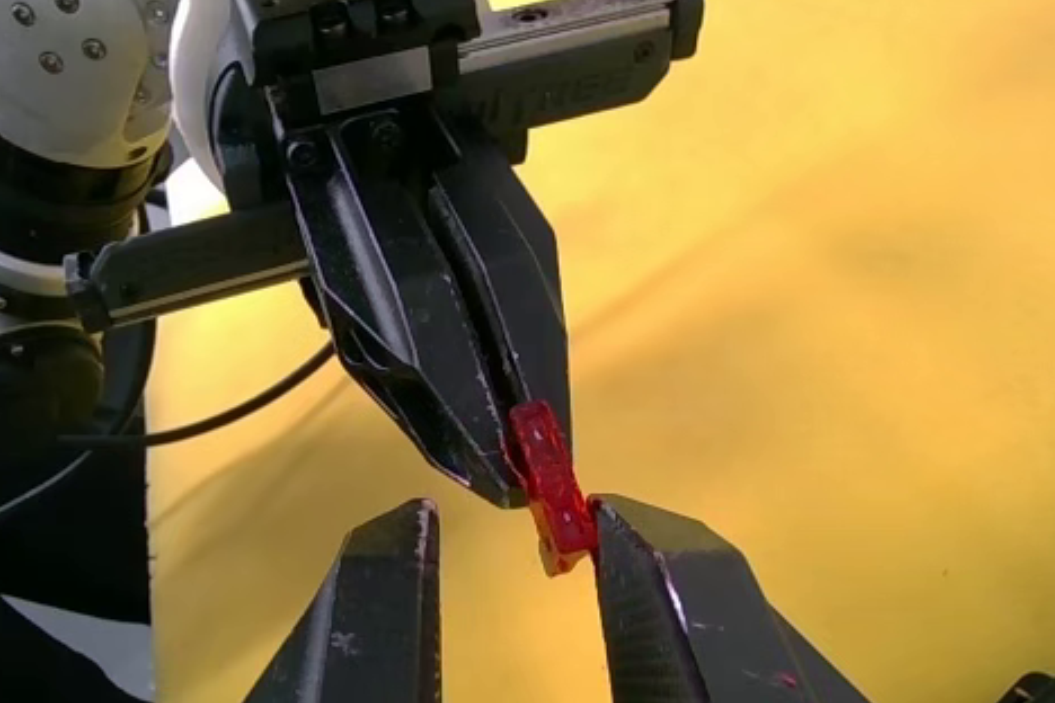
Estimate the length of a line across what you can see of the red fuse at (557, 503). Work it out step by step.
Actual span ≈ 2.0 cm
Edges: (528, 401), (576, 565)
Span in pixels = √((576 - 528)² + (565 - 401)²) = 171 px
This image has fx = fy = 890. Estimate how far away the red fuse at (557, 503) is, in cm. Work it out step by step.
Depth = focal length · actual span / span in pixels = 890 · 2.0 / 171 = 10.4 cm
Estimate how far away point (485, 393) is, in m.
0.111
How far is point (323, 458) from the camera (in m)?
0.355
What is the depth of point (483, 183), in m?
0.138
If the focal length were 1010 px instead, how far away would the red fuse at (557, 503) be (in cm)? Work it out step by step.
Depth = focal length · actual span / span in pixels = 1010 · 2.0 / 171 = 11.8 cm
